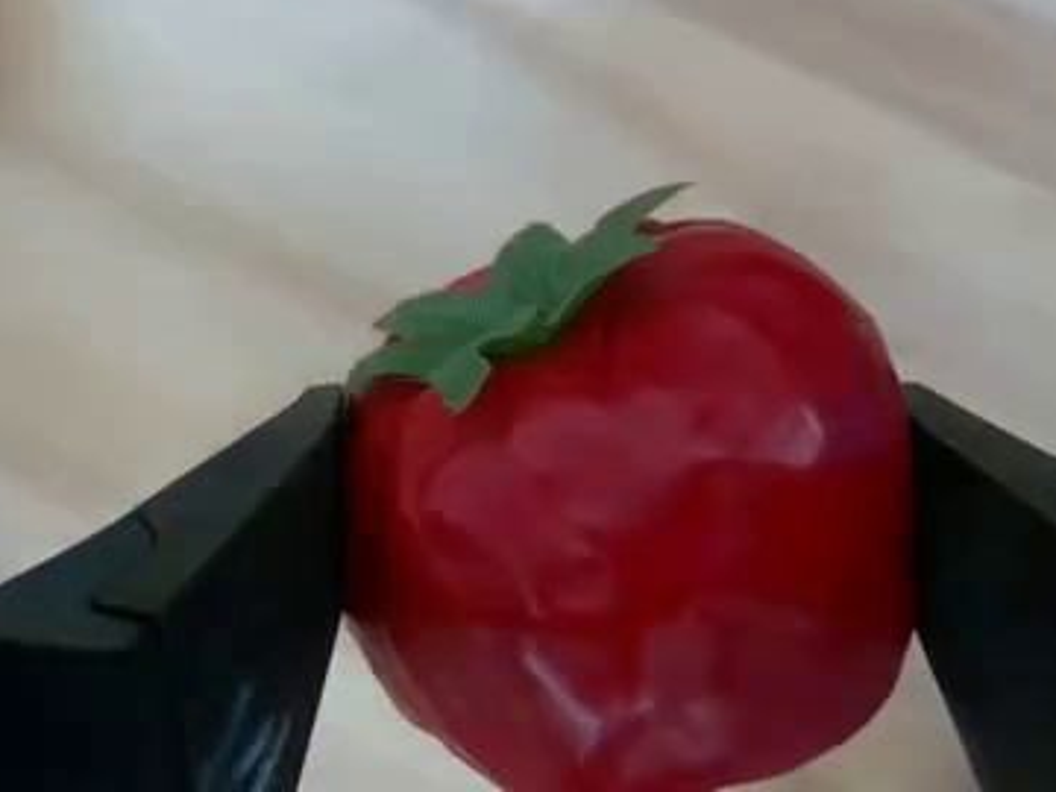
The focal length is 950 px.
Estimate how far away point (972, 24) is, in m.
0.18
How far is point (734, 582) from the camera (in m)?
0.08
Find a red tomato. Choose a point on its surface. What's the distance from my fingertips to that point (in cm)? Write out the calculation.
Where the fingertips would meet: pixel (614, 438), depth ≈ 10.9 cm
Red tomato: pixel (635, 529), depth ≈ 8.2 cm
Forward = object depth - fingertip depth = 8.2 - 10.9 = -2.7 cm
Right of the fingertips ≈ -0.1 cm
Down from the fingertips ≈ 0.3 cm
Straight-line distance = √(forward² + right² + down²) = √((-2.7)² + (-0.1)² + 0.3²) = 2.7 cm
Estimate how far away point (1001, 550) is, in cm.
8.1
